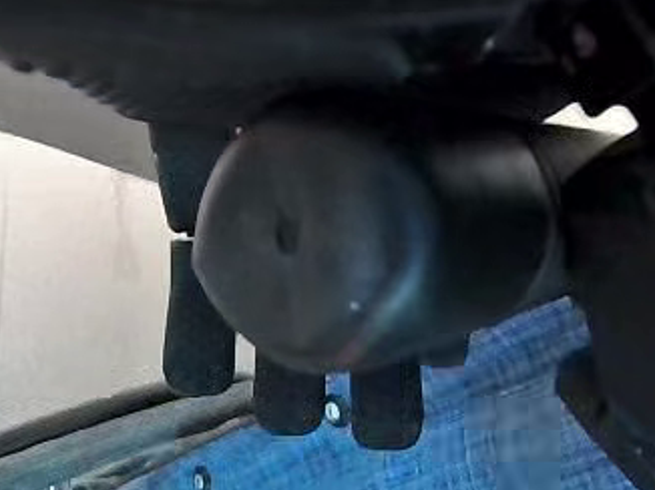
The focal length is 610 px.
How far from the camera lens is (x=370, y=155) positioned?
0.069 meters

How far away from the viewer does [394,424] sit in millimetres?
159

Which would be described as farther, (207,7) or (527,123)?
(527,123)

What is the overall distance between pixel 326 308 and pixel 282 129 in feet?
0.072

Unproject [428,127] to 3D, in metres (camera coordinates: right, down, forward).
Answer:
(0.012, -0.014, 0.075)

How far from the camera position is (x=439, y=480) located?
0.685ft

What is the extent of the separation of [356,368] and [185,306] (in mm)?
77

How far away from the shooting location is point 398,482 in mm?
221

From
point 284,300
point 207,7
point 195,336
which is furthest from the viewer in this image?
point 195,336

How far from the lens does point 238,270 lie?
3.07 inches

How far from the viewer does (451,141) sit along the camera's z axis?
0.246 ft

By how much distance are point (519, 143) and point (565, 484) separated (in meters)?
0.135

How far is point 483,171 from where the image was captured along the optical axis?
0.076 metres

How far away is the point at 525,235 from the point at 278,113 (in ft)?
0.114

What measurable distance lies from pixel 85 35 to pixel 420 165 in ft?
0.117

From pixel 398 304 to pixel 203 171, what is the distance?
0.071 m

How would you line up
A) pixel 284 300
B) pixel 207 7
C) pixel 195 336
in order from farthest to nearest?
pixel 195 336, pixel 284 300, pixel 207 7

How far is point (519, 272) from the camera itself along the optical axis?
79mm

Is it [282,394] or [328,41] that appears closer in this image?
[328,41]

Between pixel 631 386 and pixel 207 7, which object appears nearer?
pixel 207 7

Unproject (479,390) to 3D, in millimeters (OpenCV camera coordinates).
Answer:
(50, 48, 197)

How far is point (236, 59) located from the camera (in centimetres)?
6.5

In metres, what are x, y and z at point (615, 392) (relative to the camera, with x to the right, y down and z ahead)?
(0.040, 0.021, 0.083)
